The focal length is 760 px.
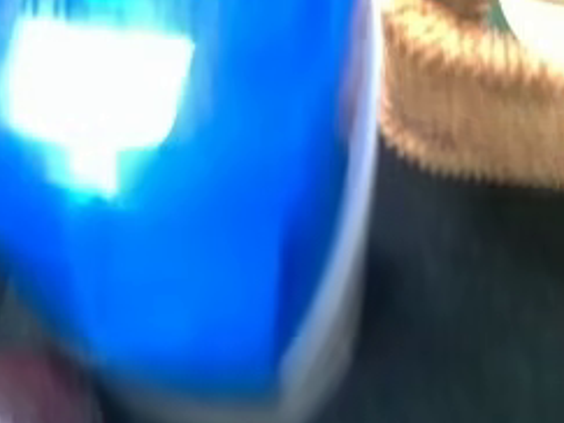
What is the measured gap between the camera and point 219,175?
7.8 cm

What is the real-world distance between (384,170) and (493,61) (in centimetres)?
6.9

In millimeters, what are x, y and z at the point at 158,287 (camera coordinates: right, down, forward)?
(-13, 8, 81)

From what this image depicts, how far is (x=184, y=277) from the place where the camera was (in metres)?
0.080

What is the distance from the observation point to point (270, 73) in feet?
0.258

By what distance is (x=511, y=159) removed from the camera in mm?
197

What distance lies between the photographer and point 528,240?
0.669ft

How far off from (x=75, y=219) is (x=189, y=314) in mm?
16

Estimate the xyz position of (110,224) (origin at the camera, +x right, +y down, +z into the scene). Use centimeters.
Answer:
(-1.8, 0.1, 8.0)

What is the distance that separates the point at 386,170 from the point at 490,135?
0.033 meters

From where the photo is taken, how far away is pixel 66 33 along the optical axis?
0.261 ft

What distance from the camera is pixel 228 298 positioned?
8.1 cm

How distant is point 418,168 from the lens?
0.211 meters

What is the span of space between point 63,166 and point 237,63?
2.2 cm

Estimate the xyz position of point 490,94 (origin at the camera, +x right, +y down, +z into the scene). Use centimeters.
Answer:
(4.6, -2.6, 16.6)

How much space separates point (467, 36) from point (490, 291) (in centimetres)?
7.9

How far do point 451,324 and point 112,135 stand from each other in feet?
0.466

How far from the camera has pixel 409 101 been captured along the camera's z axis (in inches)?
7.39
